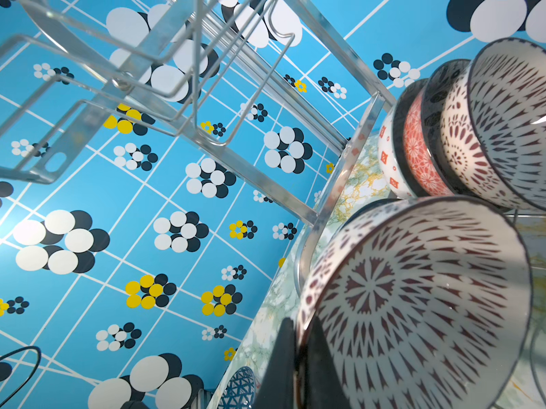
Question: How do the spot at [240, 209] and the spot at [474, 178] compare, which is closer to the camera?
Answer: The spot at [474, 178]

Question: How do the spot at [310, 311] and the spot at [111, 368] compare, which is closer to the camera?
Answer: The spot at [310, 311]

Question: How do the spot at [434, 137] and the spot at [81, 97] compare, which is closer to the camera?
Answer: The spot at [434, 137]

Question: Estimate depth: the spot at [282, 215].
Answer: 26.0 in

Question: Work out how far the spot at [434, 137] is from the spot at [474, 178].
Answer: 1.5 in

